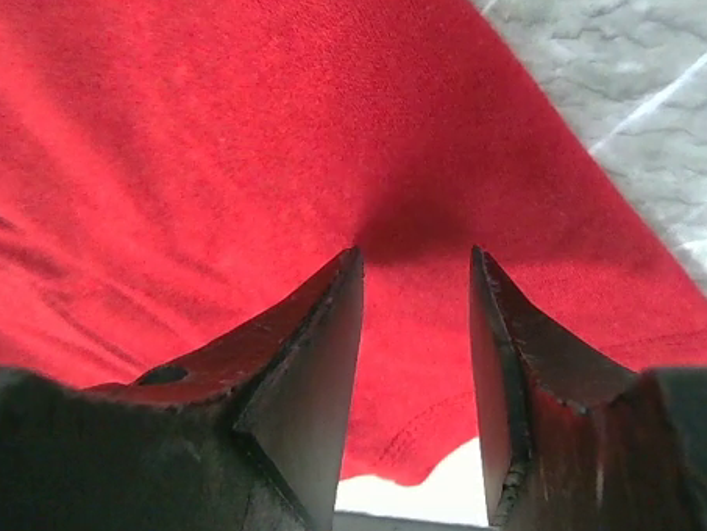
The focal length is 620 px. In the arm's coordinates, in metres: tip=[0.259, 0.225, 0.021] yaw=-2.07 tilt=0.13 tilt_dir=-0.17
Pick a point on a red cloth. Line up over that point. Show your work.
Red cloth: at (209, 74)
Going straight down, the gripper lands at: (415, 242)
Offset right in the image ~ -0.040 m
Offset up in the image ~ 0.048 m
Image right, in the arm's axes = (cos(yaw), sin(yaw)) = (cos(-2.07), sin(-2.07)) = (-0.479, -0.878)
Image up, in the arm's axes = (-sin(yaw), cos(yaw)) = (0.878, -0.479)
Move = offset right * image right + offset up * image up = -0.040 * (-0.479, -0.878) + 0.048 * (0.878, -0.479) = (0.061, 0.012) m
Target = tip + move = (0.259, 0.225) + (0.061, 0.012) = (0.320, 0.237) m
Length of the move = sqrt(0.061**2 + 0.012**2) = 0.062 m
Already lined up (within 0.02 m)? 0.062 >= 0.02, so no
